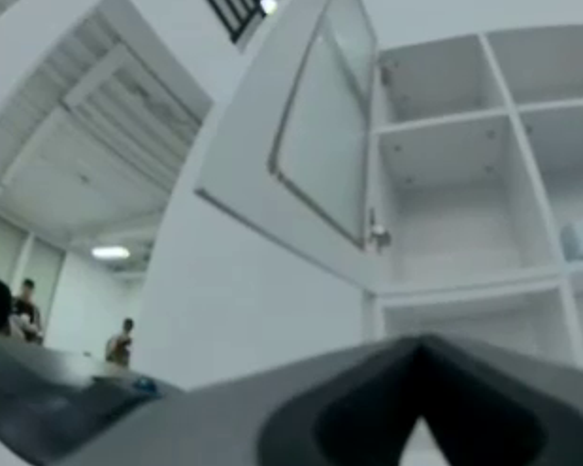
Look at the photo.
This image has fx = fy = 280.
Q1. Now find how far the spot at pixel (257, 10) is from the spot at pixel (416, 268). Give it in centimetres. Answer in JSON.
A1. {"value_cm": 256.5}

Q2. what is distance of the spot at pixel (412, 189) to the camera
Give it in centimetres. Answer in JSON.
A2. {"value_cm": 68.1}

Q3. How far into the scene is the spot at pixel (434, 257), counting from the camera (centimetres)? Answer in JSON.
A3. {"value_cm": 58.9}

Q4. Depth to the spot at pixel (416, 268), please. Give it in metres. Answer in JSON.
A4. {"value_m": 0.605}

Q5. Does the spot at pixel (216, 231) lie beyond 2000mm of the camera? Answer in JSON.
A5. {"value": false}

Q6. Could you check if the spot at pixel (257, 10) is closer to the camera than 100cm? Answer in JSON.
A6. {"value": false}

